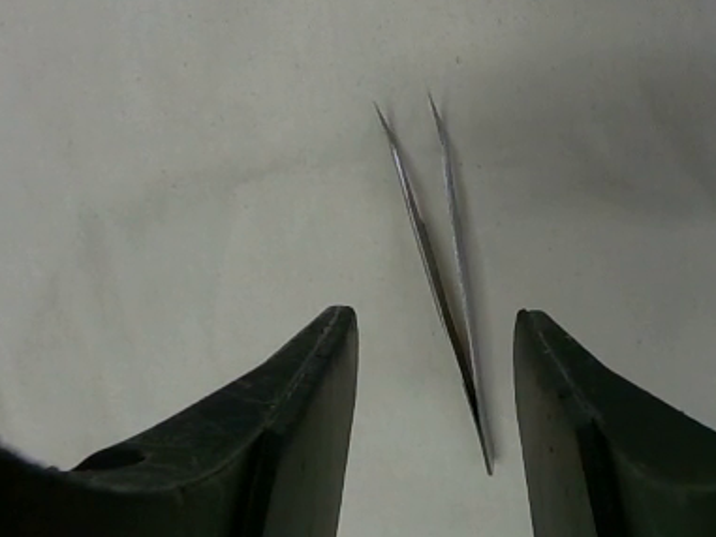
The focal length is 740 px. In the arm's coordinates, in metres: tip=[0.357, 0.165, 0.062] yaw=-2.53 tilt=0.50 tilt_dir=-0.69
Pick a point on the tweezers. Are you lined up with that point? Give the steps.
Tweezers: pixel (459, 322)
Going straight down, the gripper lands at: (451, 219)
Gap right in the image: about 0.003 m
Gap up in the image: about -0.031 m
Image right, in the arm's axes = (cos(yaw), sin(yaw)) = (cos(-2.53), sin(-2.53)) = (-0.819, -0.574)
Image up, in the arm's axes = (-sin(yaw), cos(yaw)) = (0.574, -0.819)
Move = gap right * image right + gap up * image up = 0.003 * (-0.819, -0.574) + (-0.031) * (0.574, -0.819) = (-0.020, 0.024) m
New position = tip + move = (0.357, 0.165) + (-0.020, 0.024) = (0.337, 0.189) m
Length of the move = sqrt((-0.020)^2 + 0.024^2) = 0.031 m
Lined up (within 0.02 m)? 0.031 >= 0.02, so no
